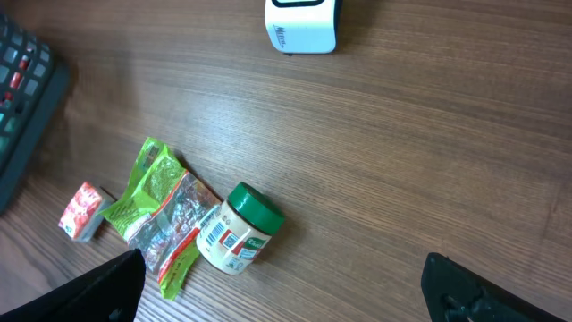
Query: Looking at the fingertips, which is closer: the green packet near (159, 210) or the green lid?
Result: the green lid
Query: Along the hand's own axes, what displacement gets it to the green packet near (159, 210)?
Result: left by 6.6 inches; down by 5.9 inches; forward by 9.8 inches
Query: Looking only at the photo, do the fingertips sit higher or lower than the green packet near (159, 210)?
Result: lower
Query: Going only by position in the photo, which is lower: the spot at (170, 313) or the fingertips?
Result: the spot at (170, 313)
